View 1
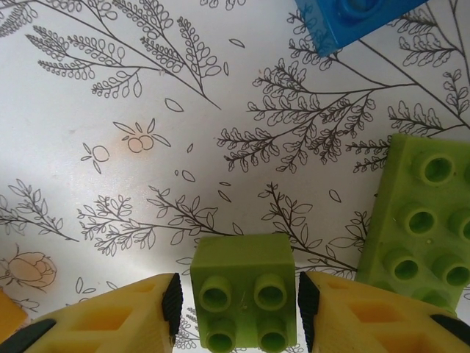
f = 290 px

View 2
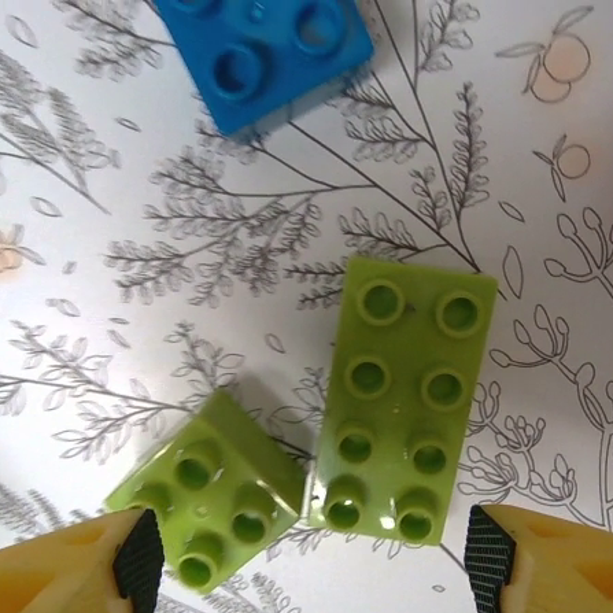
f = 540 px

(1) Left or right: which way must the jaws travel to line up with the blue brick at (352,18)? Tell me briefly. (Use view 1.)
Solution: Right for the blue brick at (352,18).
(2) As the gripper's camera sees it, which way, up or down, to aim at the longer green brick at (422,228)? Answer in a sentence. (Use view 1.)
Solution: That's a move up.
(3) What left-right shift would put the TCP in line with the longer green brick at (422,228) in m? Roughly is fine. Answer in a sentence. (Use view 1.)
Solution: That's 0.05 meters to the right.
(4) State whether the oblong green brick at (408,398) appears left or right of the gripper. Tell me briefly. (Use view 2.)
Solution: Confirmed: right.
